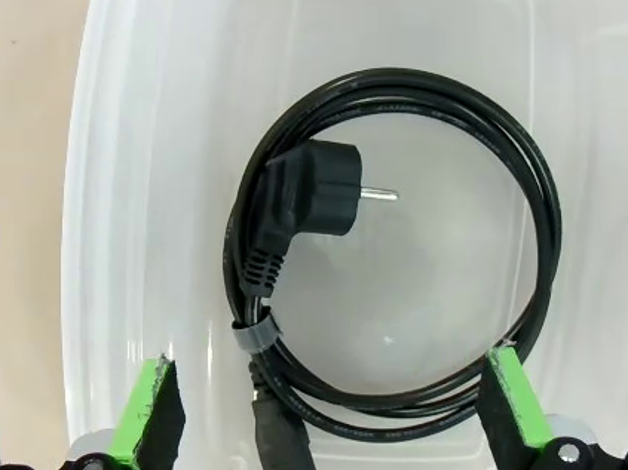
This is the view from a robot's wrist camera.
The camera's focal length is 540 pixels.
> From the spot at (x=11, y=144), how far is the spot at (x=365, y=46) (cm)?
18.6 centimeters
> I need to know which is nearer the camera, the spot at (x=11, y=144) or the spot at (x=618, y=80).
the spot at (x=618, y=80)
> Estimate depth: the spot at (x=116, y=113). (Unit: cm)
13.3 centimeters
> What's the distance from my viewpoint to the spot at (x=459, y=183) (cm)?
24.6 centimeters
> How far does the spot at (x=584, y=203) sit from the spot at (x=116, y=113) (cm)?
20.5 centimeters
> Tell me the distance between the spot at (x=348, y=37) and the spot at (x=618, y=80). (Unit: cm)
12.5 centimeters
